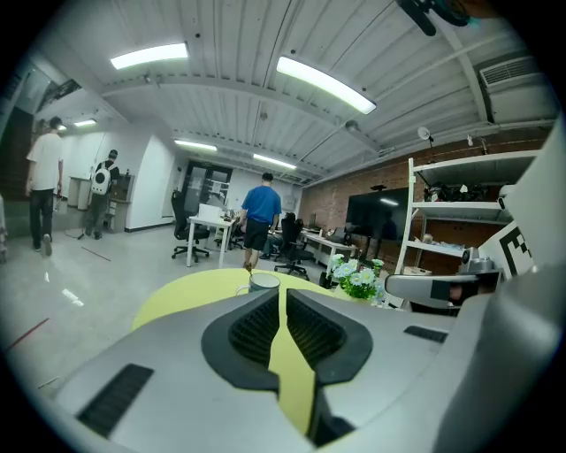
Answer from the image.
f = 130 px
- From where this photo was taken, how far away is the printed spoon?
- I don't see the printed spoon anywhere in the frame.
- Relative to the camera, is the spot at pixel <357, 183> farther off than the spot at pixel <301, 172>?
- no
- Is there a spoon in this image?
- no
- Compare the depth of the spot at pixel <332, 151> and the cup. Which is farther?
- the spot at pixel <332, 151>
